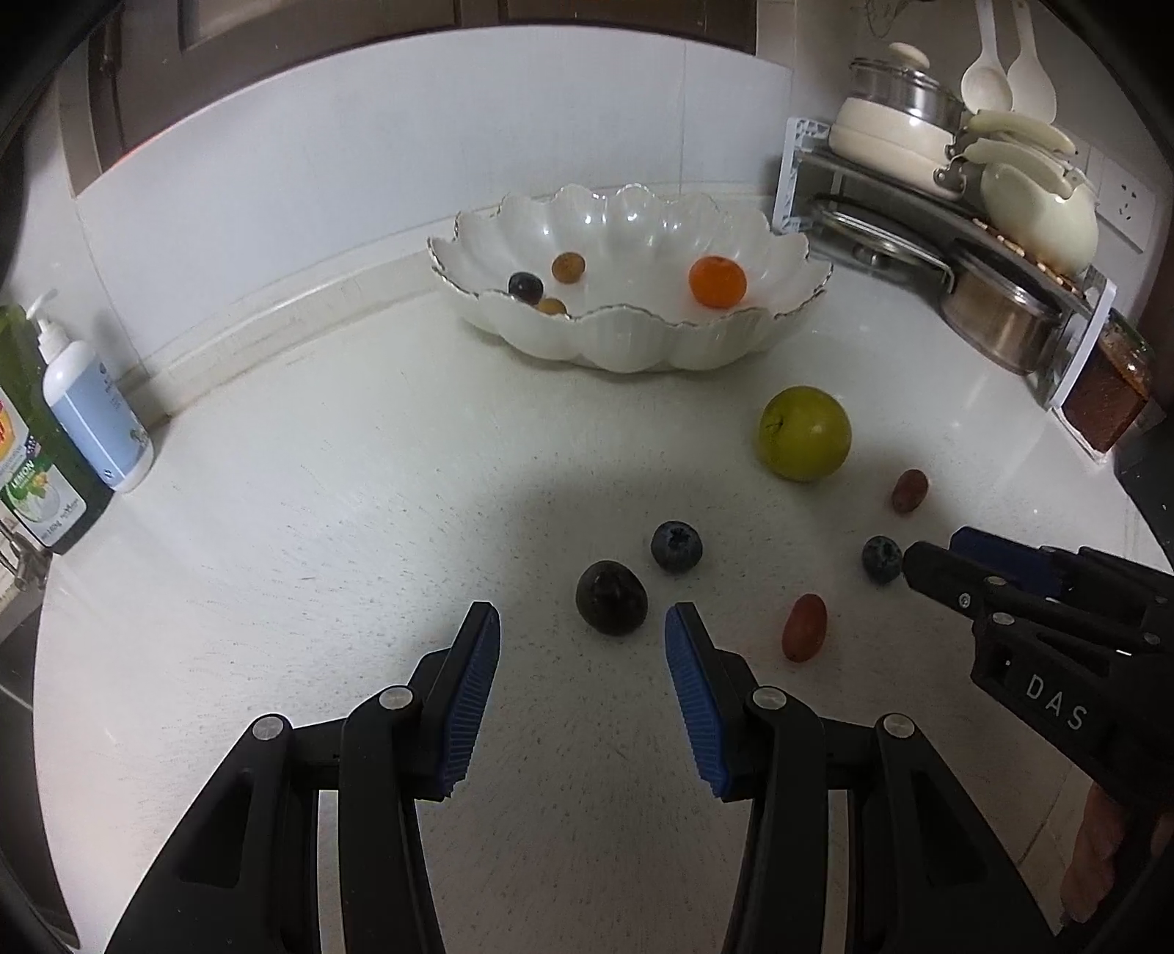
Camera-frame coordinates of the dark berry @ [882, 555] (x right, y down, z forward), in mm?
Answer:
139, 26, 175
